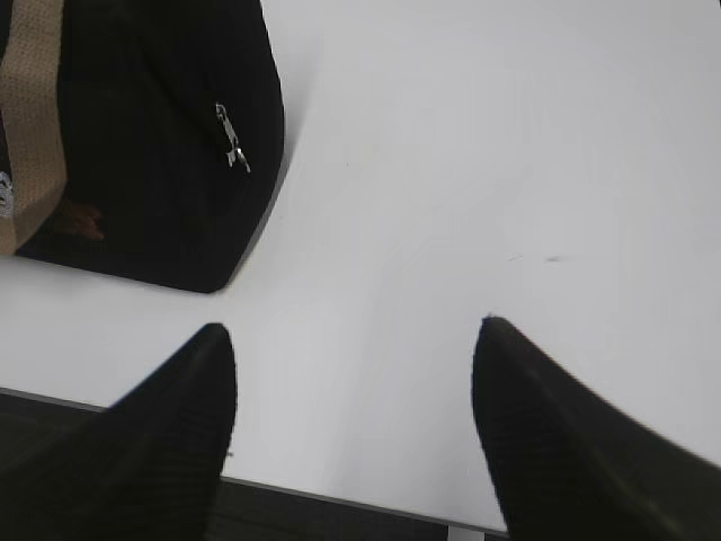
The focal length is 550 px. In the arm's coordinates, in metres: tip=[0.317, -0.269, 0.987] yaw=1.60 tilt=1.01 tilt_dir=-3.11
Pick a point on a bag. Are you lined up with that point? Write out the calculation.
Bag: pixel (145, 136)
Spot straight below the gripper: (351, 516)
Offset right in the image ≈ -0.103 m
Offset up in the image ≈ 0.159 m
Image right, in the arm's axes = (cos(yaw), sin(yaw)) = (cos(1.60), sin(1.60)) = (-0.029, 1.000)
Image up, in the arm's axes = (-sin(yaw), cos(yaw)) = (-1.000, -0.029)
Move = offset right × image right + offset up × image up = -0.103 × (-0.029, 1.000) + 0.159 × (-1.000, -0.029) = (-0.156, -0.108) m
Goal = tip + move = (0.317, -0.269) + (-0.156, -0.108) = (0.161, -0.377) m
Distance to move = √((-0.156)² + (-0.108)²) = 0.190 m
Lined up (within 0.02 m)? 0.190 ≥ 0.02, so no
